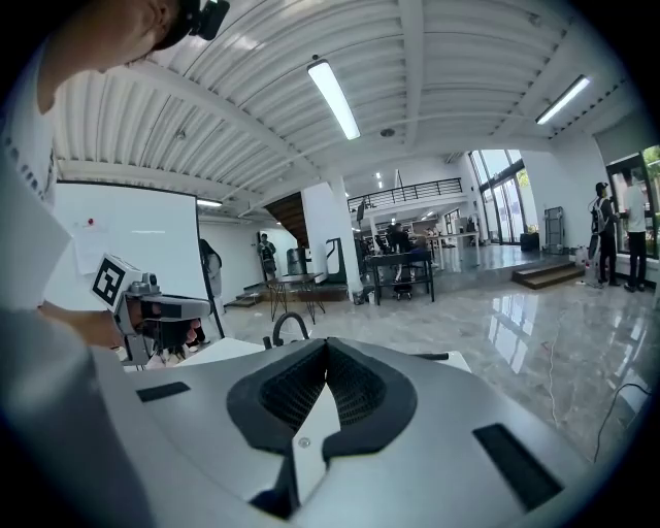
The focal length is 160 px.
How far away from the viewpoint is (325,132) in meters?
2.050

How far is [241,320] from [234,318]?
0.310 meters

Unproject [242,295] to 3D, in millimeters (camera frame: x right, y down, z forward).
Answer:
(-2532, 1060, 4397)

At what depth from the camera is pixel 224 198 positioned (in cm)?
298.6

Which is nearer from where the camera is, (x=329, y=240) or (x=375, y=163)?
(x=375, y=163)

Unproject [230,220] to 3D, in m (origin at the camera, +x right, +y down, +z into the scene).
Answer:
(-2.817, -1.199, 4.140)

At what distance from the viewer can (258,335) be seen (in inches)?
87.41

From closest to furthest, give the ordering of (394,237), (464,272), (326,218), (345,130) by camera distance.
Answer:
1. (345,130)
2. (464,272)
3. (394,237)
4. (326,218)

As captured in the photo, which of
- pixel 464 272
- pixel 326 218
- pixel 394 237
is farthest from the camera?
pixel 326 218

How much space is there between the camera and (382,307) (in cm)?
259.3

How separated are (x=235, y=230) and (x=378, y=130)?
4627 mm

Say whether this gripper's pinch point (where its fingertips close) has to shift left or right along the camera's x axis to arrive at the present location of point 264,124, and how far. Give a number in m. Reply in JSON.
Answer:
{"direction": "left", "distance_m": 0.827}

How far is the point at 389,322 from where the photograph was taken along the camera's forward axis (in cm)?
204.5

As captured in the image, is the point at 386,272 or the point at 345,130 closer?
the point at 345,130

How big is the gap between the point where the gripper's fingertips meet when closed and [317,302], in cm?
351.3

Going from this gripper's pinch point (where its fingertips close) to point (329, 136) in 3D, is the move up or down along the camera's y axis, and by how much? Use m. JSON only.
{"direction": "up", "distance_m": 2.088}

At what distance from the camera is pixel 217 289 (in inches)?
76.51

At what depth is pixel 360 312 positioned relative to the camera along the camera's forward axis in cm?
256.9

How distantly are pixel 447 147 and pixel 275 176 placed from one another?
358.8 cm

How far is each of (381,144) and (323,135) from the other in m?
1.180

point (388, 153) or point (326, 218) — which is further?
point (326, 218)

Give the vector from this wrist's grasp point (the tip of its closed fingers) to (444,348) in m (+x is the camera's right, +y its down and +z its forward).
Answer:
(1.202, 0.825, 1.123)

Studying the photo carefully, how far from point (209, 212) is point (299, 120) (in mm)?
3566

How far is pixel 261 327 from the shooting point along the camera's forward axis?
8.308 feet

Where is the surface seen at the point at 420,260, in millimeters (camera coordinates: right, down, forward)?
(1553, -6, 2355)

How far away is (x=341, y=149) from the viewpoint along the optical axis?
8.438 feet

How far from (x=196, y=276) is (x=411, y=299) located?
3119mm
